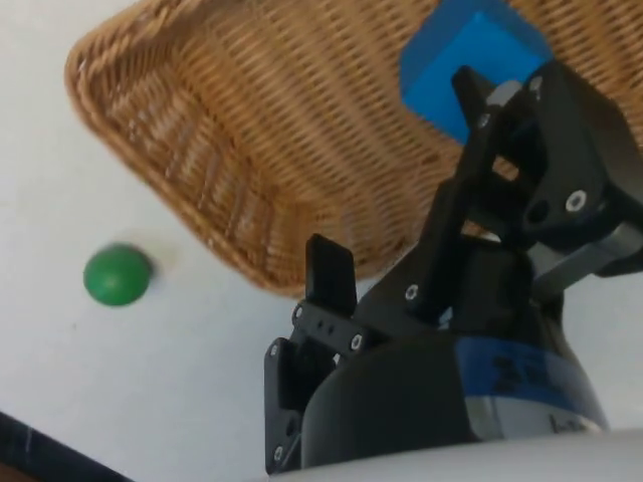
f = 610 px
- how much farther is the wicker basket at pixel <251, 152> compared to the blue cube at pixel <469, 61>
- 10.8 centimeters
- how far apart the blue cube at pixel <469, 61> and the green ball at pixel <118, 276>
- 27.8 centimeters
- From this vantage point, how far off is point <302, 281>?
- 37.7 centimeters
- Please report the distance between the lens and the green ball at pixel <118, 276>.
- 42.0 centimeters
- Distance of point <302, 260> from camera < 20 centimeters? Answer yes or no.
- no
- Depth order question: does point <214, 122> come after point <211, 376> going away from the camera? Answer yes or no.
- no
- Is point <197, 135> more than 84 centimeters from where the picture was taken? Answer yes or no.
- no
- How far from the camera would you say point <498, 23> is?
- 24.6 centimeters
